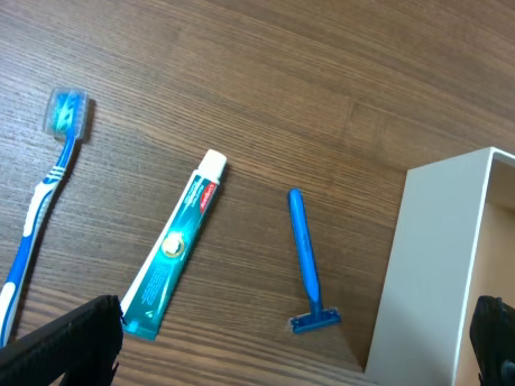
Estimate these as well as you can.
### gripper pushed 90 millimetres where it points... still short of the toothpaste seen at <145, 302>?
yes

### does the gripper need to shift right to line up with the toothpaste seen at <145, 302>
no

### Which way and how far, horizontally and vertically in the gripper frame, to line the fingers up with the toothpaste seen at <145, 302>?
109 millimetres left, 116 millimetres down

